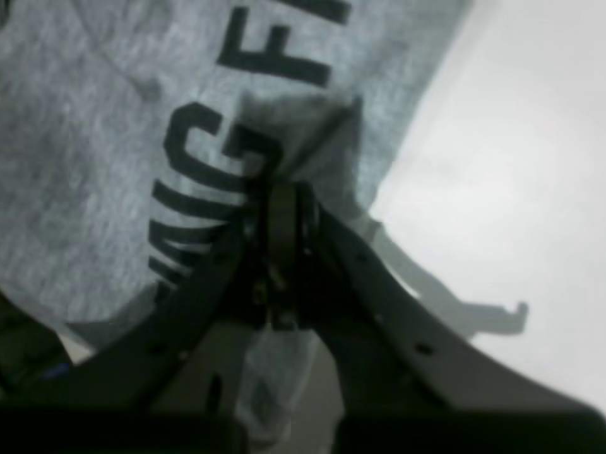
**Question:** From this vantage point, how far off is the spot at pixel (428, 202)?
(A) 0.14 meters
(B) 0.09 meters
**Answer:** A

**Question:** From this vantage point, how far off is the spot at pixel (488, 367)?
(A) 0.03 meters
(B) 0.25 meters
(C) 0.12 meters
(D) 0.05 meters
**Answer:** D

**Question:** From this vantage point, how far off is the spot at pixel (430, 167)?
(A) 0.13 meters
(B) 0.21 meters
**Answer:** A

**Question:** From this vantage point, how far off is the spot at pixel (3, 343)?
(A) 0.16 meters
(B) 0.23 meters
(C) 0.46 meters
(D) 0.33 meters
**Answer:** B

